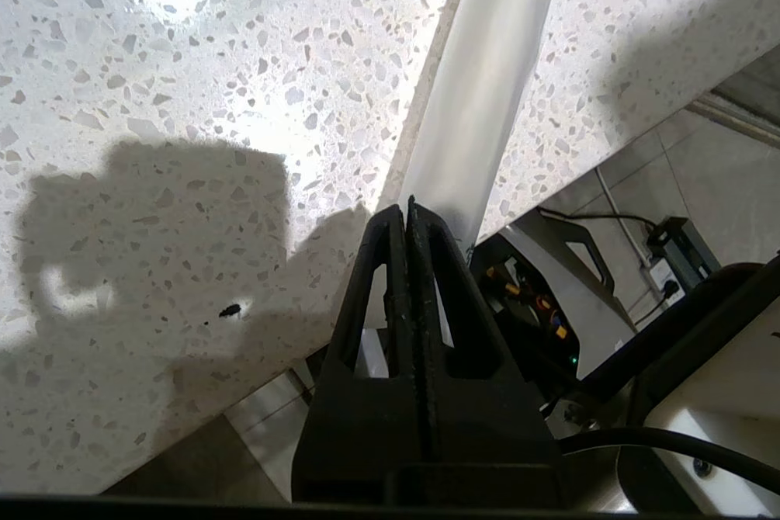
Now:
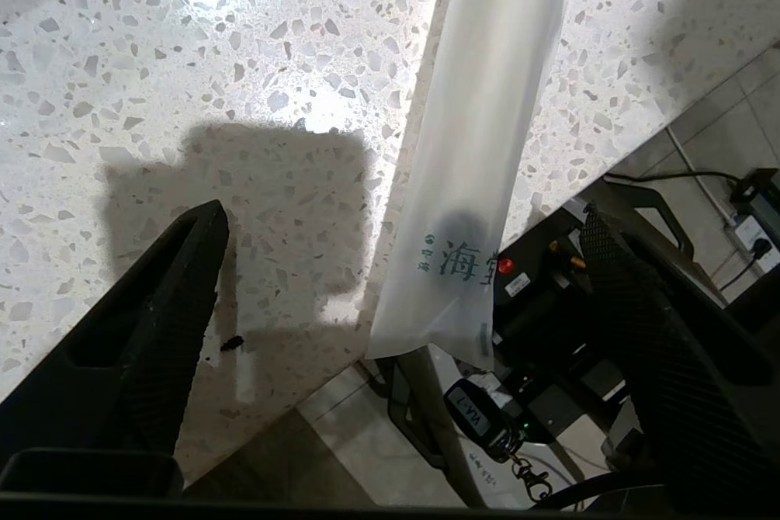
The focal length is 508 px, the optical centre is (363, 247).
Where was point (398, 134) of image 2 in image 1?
[394, 137]
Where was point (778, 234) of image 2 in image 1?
[684, 276]
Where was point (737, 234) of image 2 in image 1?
[651, 275]
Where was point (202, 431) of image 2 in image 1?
[194, 392]
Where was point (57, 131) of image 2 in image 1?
[90, 99]
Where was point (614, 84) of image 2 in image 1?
[573, 116]
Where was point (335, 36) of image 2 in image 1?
[349, 46]
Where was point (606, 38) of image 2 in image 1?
[570, 77]
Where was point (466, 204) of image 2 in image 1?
[452, 199]
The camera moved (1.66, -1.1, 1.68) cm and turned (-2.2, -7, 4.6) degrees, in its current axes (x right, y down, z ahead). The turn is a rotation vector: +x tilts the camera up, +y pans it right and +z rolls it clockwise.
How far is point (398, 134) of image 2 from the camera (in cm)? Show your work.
In image 1: (394, 137)
Lens distortion: small
Without the rotation = (394, 137) rotated by (2.2, 7, -4.6) degrees = (448, 110)
Parallax in x = 448 - 398 = 50 px
Pixels from centre = 448 - 363 = 85 px
Depth = (focal length * move right - pixels from centre * move ahead) / parallax = (508 * 1.66 - 85 * 1.68) / 50 = (843.28 - 142.8) / 50 = 700.48 / 50 = 14.0 cm
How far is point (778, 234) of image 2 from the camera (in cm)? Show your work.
In image 1: (684, 276)
Lens distortion: small
Without the rotation = (684, 276) rotated by (2.2, 7, -4.6) degrees = (779, 227)
Parallax in y = 227 - 234 = -7 px, too small to triangulate
Depth: about 107.1 cm
